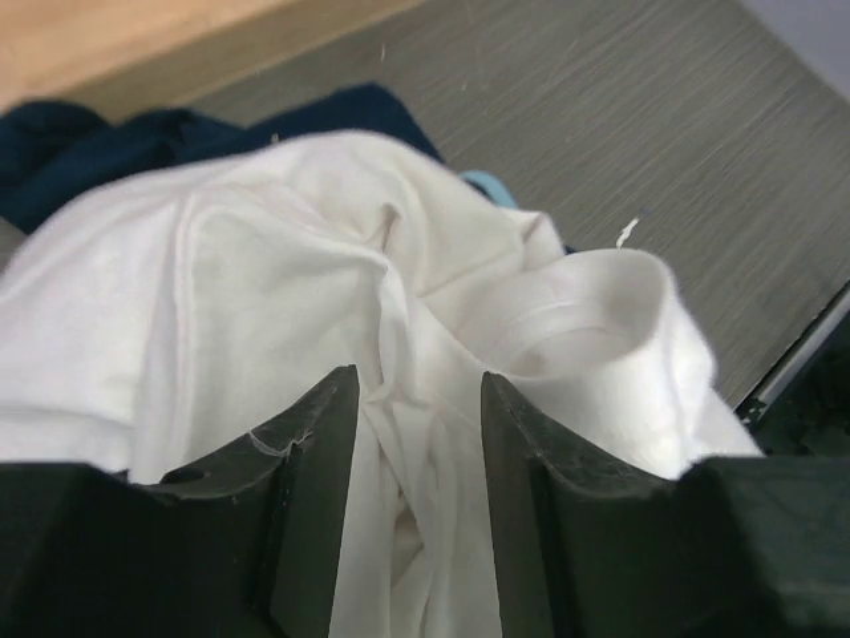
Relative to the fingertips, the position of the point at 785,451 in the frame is lower.
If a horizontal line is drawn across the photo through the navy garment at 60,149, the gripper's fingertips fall below it.
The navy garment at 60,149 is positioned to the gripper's left.
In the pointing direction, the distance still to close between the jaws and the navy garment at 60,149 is 197 millimetres.
